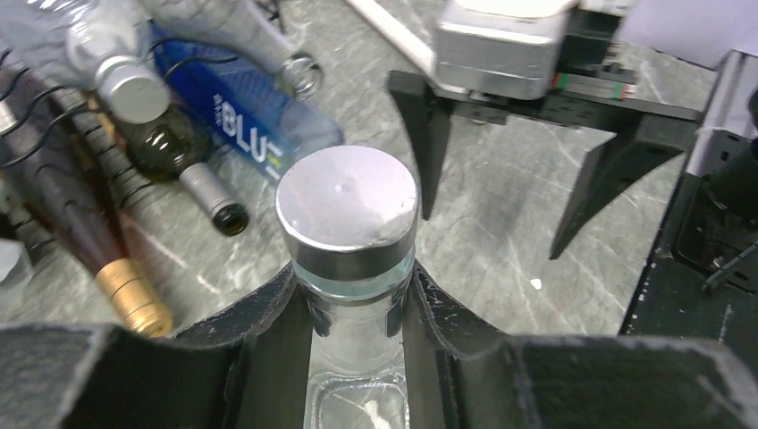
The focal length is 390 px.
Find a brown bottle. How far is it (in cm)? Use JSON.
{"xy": [59, 182], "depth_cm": 31.4}
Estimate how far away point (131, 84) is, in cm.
23.1
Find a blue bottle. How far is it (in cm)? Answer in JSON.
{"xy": [272, 127], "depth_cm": 32.7}
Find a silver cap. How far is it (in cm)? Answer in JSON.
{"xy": [346, 191], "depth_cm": 8.8}
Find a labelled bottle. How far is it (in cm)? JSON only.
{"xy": [166, 145], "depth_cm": 33.5}
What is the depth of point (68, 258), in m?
0.35
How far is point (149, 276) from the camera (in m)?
0.34
